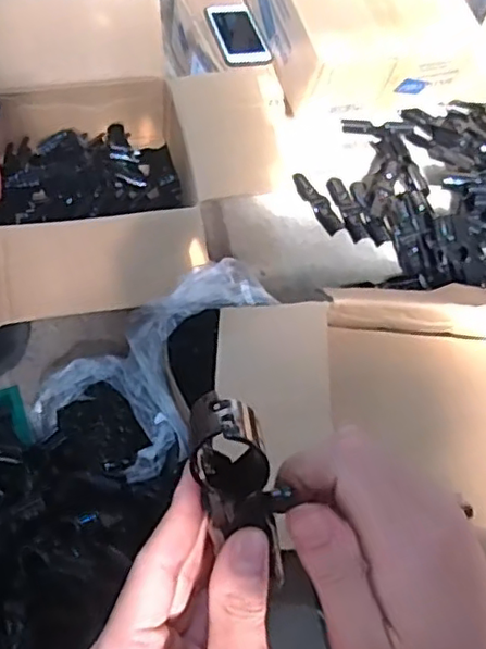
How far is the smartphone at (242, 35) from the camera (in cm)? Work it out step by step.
Edges: (220, 5), (250, 66)
Actual size across the line of sight ≈ 11.6 cm
Size in the image = √((250 − 220)² + (66 − 5)²) = 68 px
Focal length ≈ 670 px
Distance = focal length × actual size / size in the image = 670 × 11.6 / 68 = 114.3 cm
